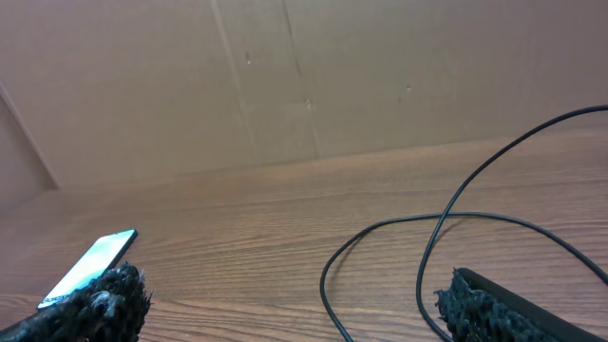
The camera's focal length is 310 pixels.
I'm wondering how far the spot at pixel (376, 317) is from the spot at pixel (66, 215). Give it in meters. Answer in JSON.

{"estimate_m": 0.753}

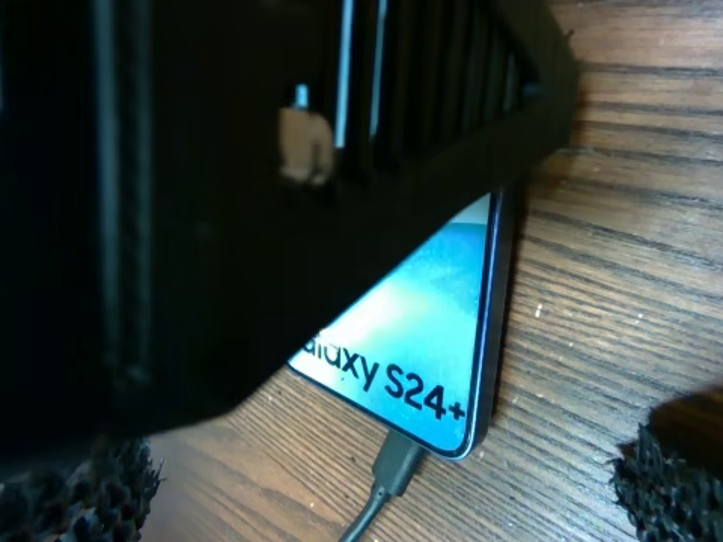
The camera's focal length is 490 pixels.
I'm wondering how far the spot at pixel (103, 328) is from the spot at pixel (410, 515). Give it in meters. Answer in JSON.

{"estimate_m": 0.135}

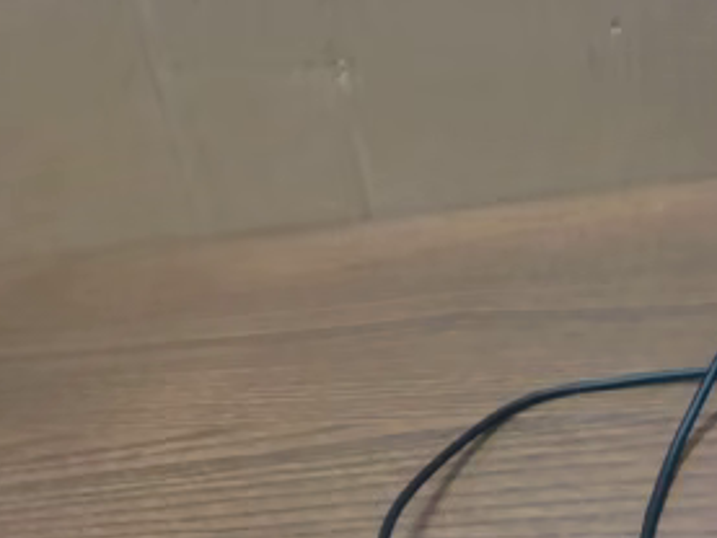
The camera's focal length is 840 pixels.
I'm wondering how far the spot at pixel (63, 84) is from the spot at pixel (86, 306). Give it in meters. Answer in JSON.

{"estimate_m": 0.178}

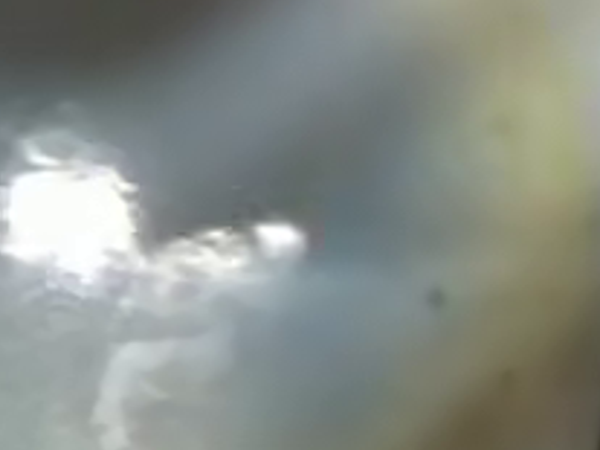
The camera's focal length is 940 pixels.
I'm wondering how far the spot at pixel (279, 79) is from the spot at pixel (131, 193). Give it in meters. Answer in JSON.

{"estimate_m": 0.016}

